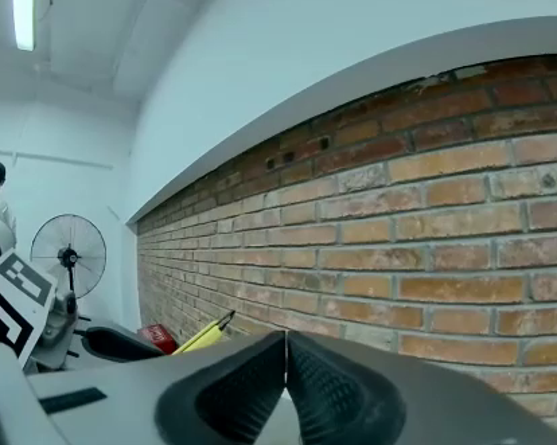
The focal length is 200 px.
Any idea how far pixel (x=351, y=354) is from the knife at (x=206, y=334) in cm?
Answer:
16.5cm.
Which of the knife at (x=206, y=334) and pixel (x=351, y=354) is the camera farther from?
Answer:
The knife at (x=206, y=334).
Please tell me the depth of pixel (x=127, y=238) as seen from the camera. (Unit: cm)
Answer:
201.6cm.
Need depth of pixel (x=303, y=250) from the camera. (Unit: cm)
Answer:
50.8cm.
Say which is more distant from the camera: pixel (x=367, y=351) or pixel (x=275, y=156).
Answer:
Pixel (x=275, y=156).
